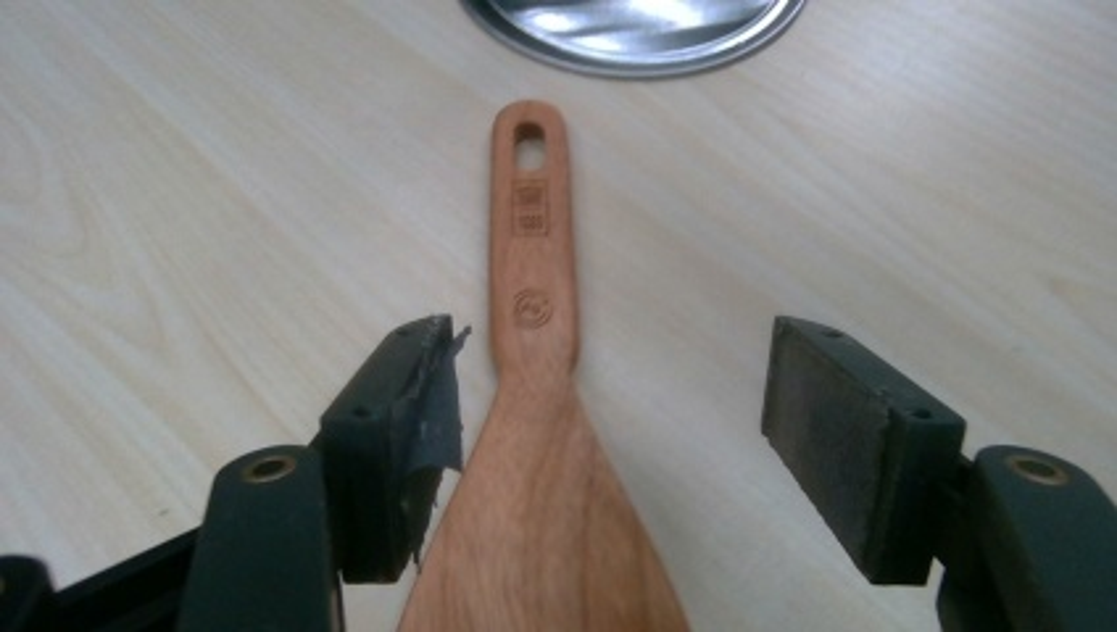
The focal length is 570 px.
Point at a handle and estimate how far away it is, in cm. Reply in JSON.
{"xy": [533, 288], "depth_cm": 15.9}
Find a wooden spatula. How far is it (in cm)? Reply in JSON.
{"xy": [541, 562], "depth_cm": 13.2}
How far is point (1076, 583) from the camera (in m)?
0.049
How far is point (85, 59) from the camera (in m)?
0.210
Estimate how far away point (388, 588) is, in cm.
13.9
